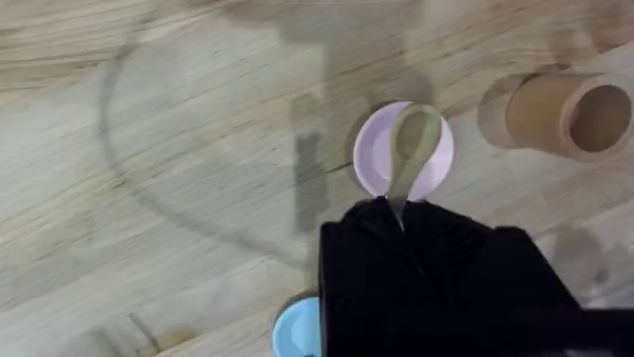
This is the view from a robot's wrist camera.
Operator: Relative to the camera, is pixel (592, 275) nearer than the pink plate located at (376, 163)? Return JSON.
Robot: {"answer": false}
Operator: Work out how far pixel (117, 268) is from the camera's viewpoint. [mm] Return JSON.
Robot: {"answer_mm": 291}
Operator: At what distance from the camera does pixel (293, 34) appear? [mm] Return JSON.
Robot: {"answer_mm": 258}
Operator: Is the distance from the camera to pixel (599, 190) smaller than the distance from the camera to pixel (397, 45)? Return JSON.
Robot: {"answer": false}
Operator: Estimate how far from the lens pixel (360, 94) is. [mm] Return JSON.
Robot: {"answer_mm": 274}
